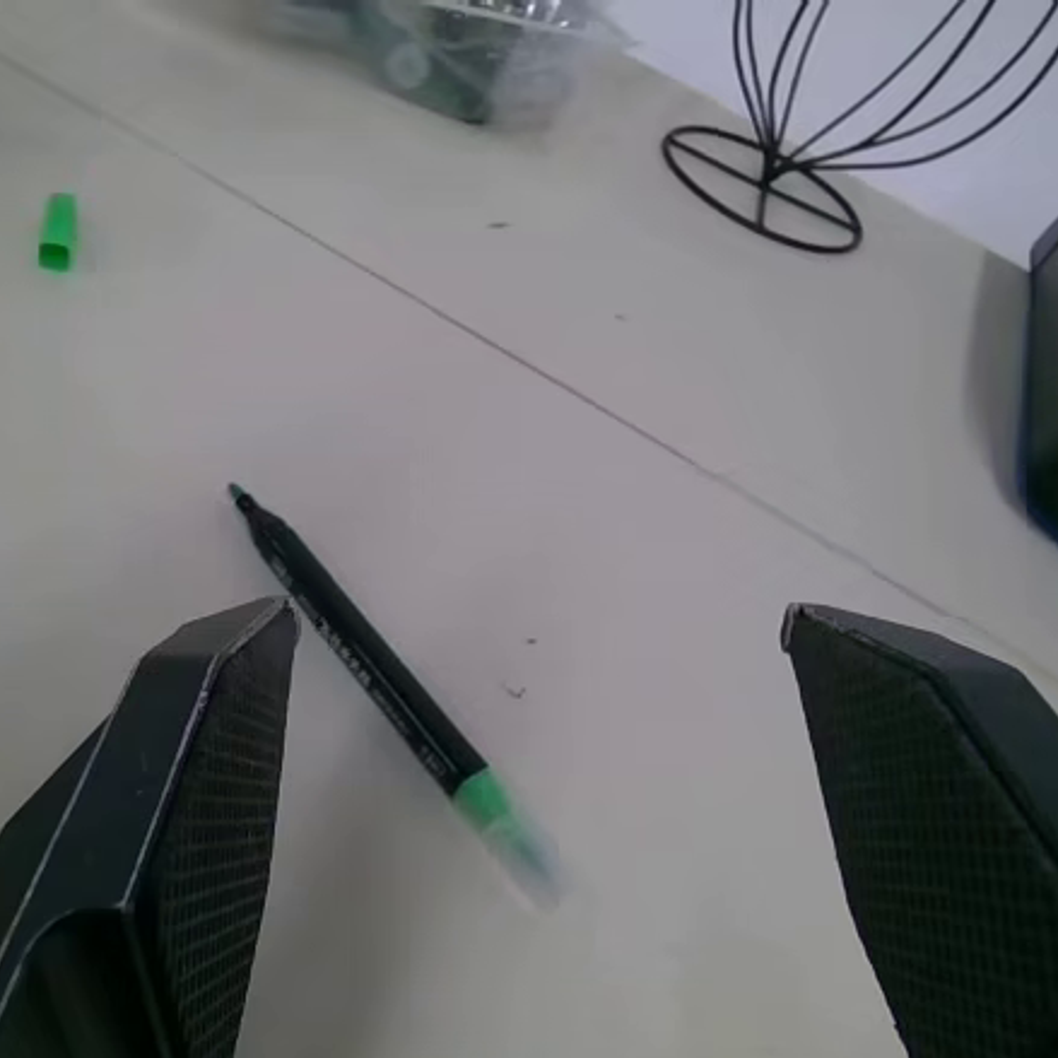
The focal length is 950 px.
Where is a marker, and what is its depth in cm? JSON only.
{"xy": [439, 745], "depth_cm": 20.9}
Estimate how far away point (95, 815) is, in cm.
6.3
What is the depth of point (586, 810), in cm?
21.6
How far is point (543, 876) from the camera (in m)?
0.20
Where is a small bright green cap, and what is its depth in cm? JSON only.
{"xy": [59, 234], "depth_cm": 28.5}
